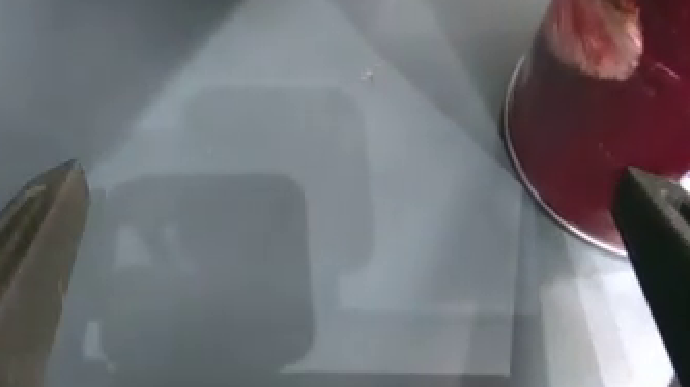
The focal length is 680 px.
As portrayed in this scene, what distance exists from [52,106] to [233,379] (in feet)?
0.299

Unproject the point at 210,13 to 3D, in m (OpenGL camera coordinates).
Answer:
(-0.039, 0.051, -0.190)

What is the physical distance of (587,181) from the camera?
0.148 meters

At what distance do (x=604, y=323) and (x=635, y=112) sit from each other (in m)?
0.056

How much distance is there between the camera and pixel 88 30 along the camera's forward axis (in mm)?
191

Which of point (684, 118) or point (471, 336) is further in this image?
point (471, 336)

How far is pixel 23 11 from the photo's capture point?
0.196 metres

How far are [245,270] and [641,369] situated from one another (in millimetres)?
94

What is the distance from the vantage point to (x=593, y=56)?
127 mm

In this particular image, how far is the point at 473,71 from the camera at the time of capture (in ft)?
0.600

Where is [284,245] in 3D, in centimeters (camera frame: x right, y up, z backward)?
(-1.5, -1.3, -16.4)

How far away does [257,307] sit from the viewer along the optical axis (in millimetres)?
158

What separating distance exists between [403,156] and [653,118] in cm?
6.4

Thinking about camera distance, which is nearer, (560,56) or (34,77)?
(560,56)

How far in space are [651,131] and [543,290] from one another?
5.0cm

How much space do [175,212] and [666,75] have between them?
0.368 feet

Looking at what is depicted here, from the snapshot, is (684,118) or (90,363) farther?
(90,363)

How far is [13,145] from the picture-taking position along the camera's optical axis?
0.579 feet

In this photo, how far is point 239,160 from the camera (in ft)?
0.566

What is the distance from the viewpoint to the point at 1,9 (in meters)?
0.197

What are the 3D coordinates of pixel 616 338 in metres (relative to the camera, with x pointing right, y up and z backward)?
(0.062, -0.034, -0.157)
